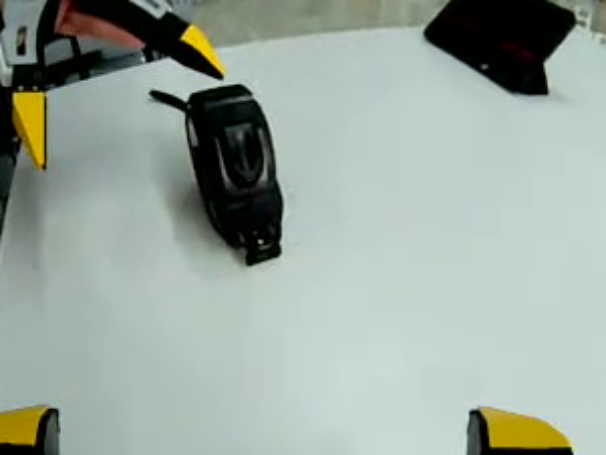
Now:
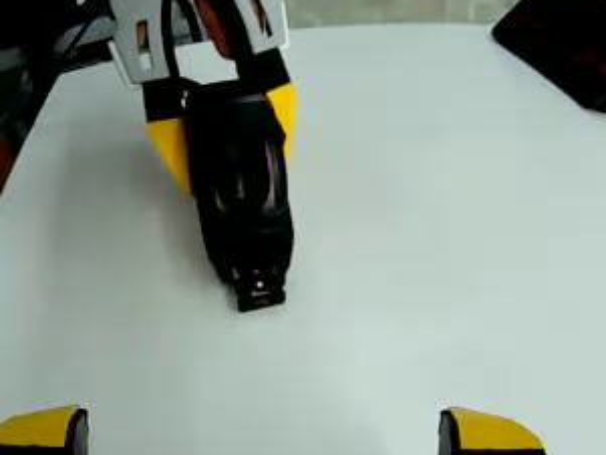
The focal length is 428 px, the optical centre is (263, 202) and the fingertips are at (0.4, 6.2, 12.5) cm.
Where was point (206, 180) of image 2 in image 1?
[216, 164]
